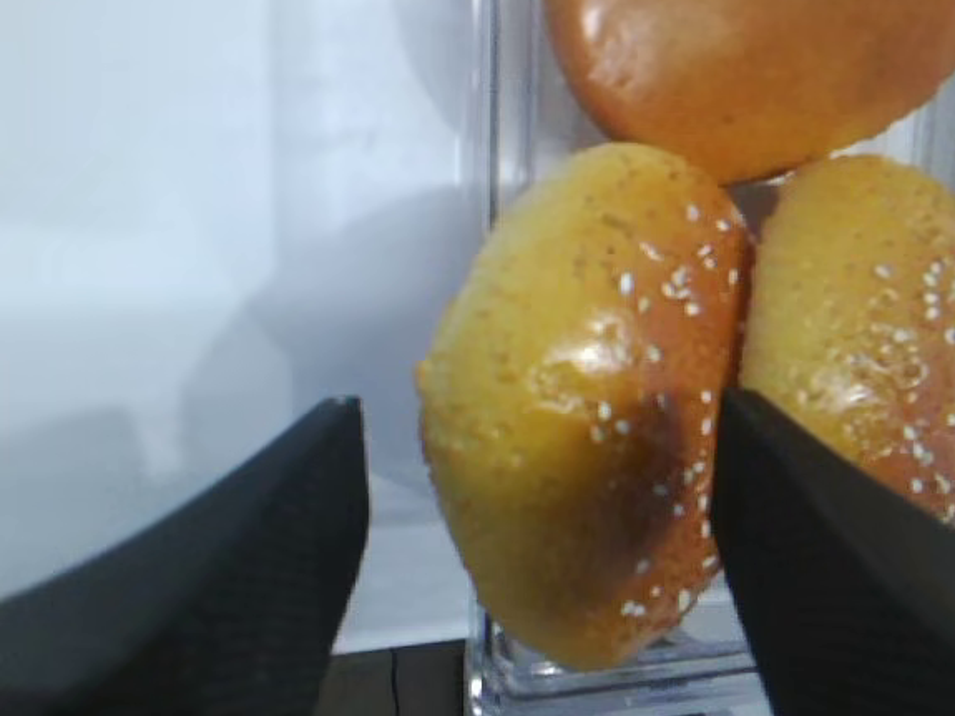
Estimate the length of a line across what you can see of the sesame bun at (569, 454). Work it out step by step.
Real size ≈ 8.6 cm
Opposite edges: (548, 658), (601, 146)
Apparent size = sqrt((601 - 548)^2 + (658 - 146)^2) = 515 px
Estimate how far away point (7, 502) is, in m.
0.177
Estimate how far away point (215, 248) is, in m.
0.174
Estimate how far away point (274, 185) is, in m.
0.174
